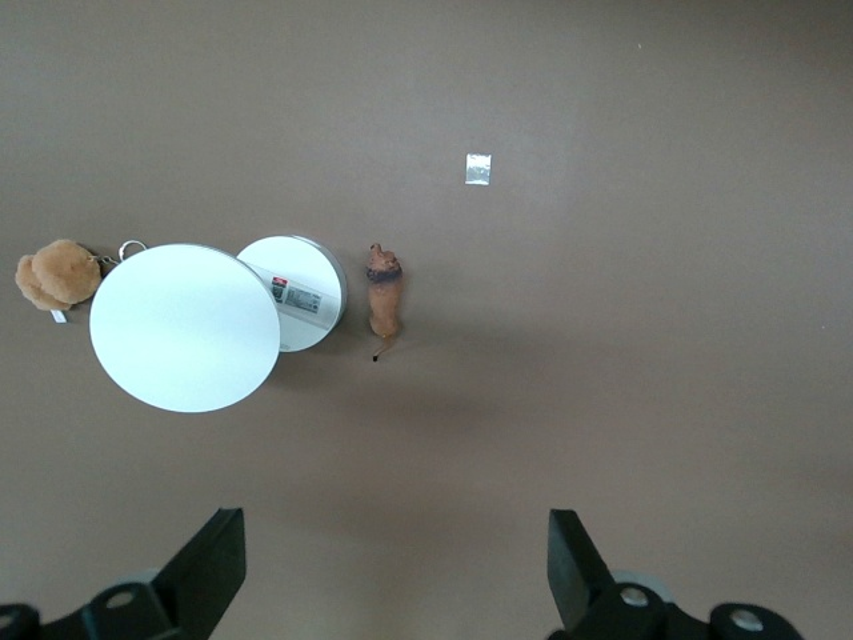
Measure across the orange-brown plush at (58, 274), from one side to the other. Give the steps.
Physical span ~ 5.9 cm
Edges: (45, 248), (73, 304)
Span in pixels = sqrt((73 - 45)**2 + (304 - 248)**2) = 63 px
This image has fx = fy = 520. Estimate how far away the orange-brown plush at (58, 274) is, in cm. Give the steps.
Depth = focal length * physical span / span in pixels = 520 * 5.9 / 63 = 48.7 cm
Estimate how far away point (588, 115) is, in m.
0.515
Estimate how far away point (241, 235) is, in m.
0.541
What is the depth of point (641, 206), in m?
0.534
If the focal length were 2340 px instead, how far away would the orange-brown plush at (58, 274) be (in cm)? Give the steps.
Depth = focal length * physical span / span in pixels = 2340 * 5.9 / 63 = 219.1 cm
